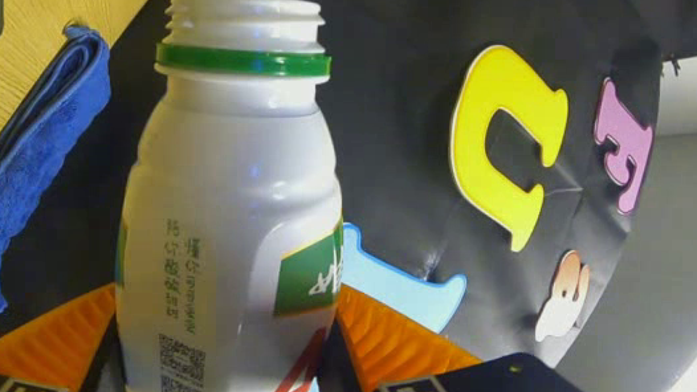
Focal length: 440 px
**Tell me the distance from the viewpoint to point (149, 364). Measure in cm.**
9.0 centimetres, roughly.

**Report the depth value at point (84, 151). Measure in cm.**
Maybe 38.6 centimetres.

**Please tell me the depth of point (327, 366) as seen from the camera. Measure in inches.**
The camera is 4.1 inches from point (327, 366).

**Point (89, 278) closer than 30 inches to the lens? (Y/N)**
Y

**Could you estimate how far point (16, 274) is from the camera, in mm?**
The camera is 360 millimetres from point (16, 274).

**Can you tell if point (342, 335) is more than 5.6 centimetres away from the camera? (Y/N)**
Y

